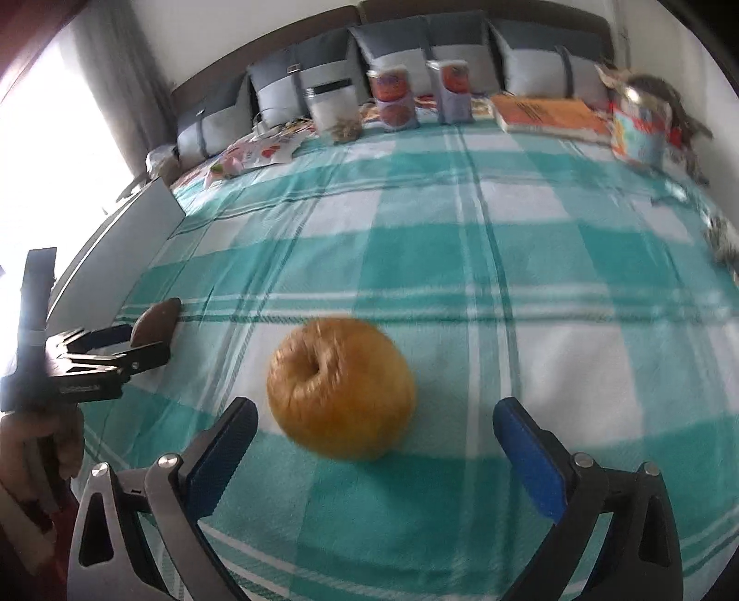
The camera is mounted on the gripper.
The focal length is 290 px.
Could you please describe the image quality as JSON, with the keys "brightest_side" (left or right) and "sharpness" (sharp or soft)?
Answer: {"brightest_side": "left", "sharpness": "soft"}
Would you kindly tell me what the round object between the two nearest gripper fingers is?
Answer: A wrinkled yellow apple
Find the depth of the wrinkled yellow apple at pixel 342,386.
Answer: 10.0 centimetres
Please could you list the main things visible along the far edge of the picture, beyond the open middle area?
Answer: Grey and white cushions, a clear jar, printed canisters, an orange book-like item
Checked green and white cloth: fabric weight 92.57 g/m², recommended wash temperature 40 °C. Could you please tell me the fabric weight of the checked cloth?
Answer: 92.57 g/m²
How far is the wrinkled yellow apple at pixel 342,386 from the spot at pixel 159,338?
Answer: 20.4 centimetres
